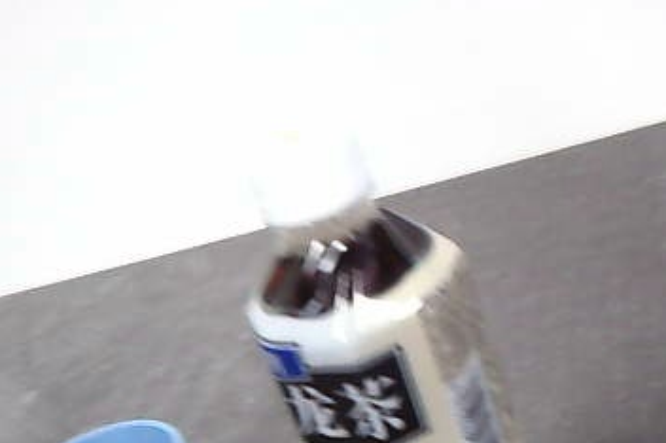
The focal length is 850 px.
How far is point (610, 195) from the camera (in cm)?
60.6
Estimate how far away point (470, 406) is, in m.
0.229
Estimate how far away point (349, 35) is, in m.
0.686
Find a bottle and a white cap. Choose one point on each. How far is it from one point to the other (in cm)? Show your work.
Bottle: at (364, 317), depth ≈ 20.6 cm
White cap: at (311, 171), depth ≈ 20.9 cm
Difference across the image ≈ 3.8 cm
Depth difference = 20.9 - 20.6 = 0.3 cm
Distance = sqrt(difference across the image^2 + depth difference^2) = sqrt(3.8^2 + 0.3^2) = 3.8 cm
